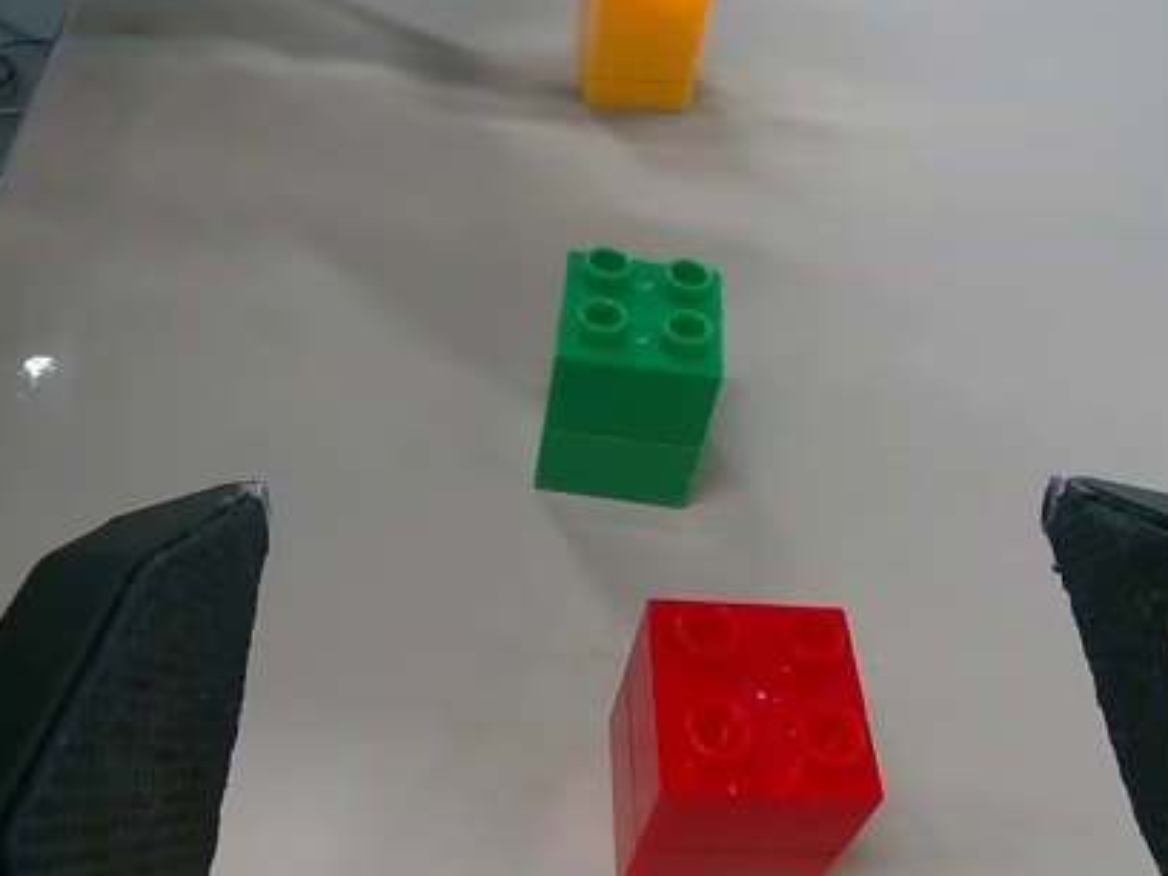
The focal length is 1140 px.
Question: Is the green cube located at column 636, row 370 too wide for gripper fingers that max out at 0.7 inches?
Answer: Yep.

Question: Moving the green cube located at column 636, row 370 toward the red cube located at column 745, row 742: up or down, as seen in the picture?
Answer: Down.

